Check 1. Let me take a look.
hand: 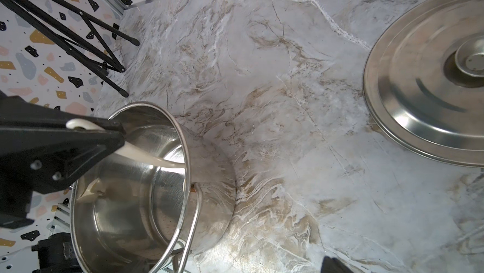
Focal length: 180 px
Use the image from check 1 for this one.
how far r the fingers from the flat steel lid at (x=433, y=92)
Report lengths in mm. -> Around 369 mm, I'd say.
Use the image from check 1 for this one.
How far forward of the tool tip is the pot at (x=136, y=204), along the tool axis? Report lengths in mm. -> Looks like 276 mm.
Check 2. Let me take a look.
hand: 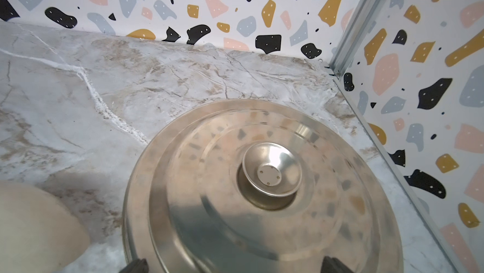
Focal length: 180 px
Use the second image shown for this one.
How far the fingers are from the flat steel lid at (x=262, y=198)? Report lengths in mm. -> About 72 mm.
